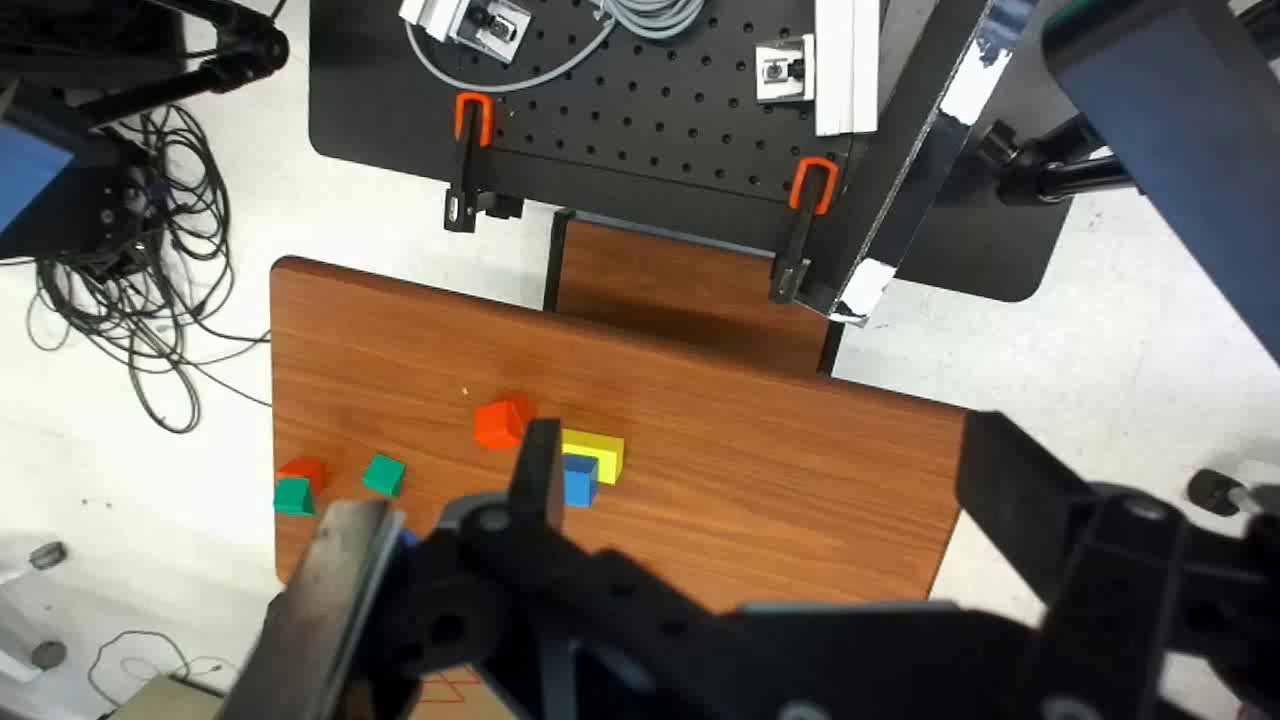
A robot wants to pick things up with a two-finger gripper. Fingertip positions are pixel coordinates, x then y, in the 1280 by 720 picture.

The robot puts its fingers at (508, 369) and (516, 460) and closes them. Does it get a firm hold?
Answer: Yes

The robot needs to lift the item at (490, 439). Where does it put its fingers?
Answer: [[483, 390], [531, 438]]

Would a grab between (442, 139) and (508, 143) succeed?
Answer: Yes

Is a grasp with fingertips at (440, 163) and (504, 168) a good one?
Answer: Yes

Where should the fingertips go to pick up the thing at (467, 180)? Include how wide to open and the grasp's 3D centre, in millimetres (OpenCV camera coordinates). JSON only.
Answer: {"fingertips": [[436, 169], [506, 174]], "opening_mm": 62, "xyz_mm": [-140, -157, 605]}

